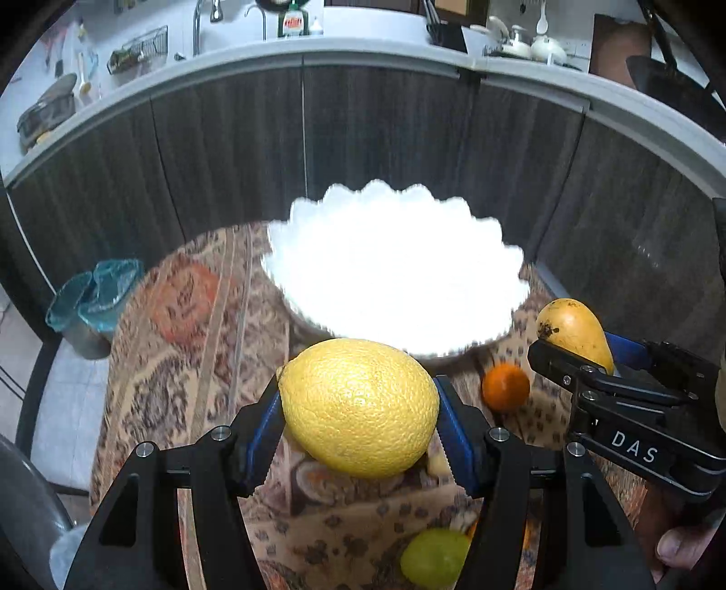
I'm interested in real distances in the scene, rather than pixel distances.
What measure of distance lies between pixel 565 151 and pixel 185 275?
0.642m

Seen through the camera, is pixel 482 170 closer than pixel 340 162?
Yes

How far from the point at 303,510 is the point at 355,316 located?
7.60 inches

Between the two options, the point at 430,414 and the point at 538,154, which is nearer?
the point at 430,414

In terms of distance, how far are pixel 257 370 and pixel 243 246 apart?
0.681 feet

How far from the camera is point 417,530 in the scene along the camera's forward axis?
6.13 inches

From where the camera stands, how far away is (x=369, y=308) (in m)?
0.299

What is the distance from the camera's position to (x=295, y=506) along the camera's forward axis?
16.5cm

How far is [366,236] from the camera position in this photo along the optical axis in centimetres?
37.3

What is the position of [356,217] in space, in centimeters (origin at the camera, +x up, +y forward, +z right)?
(12.7, 37.5, -0.4)

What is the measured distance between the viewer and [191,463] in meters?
0.055

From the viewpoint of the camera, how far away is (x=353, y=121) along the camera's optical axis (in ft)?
1.918

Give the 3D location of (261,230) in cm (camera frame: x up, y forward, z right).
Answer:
(11.9, 39.9, -15.2)

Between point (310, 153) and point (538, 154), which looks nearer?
point (538, 154)

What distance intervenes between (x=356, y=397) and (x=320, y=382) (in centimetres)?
1.3

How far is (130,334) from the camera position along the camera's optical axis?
9.92 inches

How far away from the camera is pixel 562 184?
1.201 feet

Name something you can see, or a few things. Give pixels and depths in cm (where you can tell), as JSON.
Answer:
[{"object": "mandarin", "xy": [505, 388], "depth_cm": 20.7}, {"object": "teal-lined bin", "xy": [92, 303]}, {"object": "green fruit", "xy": [434, 558]}, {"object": "white scalloped bowl", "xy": [391, 271], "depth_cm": 34.0}, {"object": "big yellow lemon", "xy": [359, 406], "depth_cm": 8.2}, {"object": "patterned tablecloth", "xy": [199, 345], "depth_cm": 25.5}]
